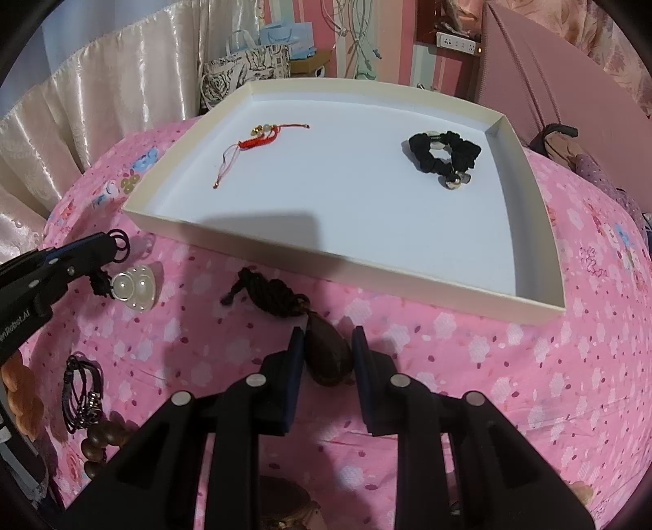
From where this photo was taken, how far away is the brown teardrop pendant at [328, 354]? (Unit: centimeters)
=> 10.9cm.
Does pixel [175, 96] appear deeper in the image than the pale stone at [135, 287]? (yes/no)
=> Yes.
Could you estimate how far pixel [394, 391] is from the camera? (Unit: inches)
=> 2.8in.
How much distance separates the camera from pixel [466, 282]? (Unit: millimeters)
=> 145mm.
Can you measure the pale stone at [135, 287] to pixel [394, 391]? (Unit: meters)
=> 0.161m.
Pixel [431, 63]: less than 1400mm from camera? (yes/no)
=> Yes.
